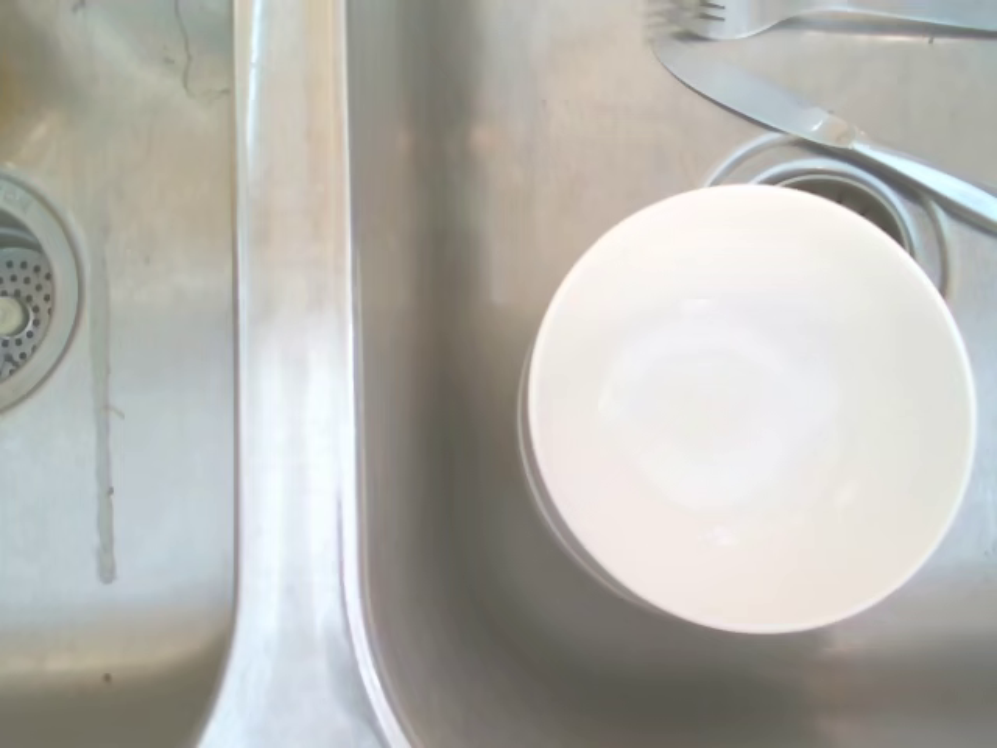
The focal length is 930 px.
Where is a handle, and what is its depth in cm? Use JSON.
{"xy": [971, 201], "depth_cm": 43.7}
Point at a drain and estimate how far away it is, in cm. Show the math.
Pixel: (39, 281)
Edge pixels: (39, 195), (39, 382)
Size in the image = 382 - 195 = 187 px
Actual size: about 8.7 cm
Distance from the camera = focal length * actual size / size in the image = 930 * 8.7 / 187 = 43.3 cm
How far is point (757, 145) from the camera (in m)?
0.439
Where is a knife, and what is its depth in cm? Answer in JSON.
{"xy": [753, 97], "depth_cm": 44.1}
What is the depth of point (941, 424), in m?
0.331
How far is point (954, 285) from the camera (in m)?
0.435
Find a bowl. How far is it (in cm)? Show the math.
Pixel: (750, 432)
Edge pixels: (537, 336), (966, 479)
Size in the image = sqrt((966 - 537)^2 + (479 - 336)^2) = 452 px
Actual size: about 15.5 cm
Distance from the camera = focal length * actual size / size in the image = 930 * 15.5 / 452 = 31.9 cm
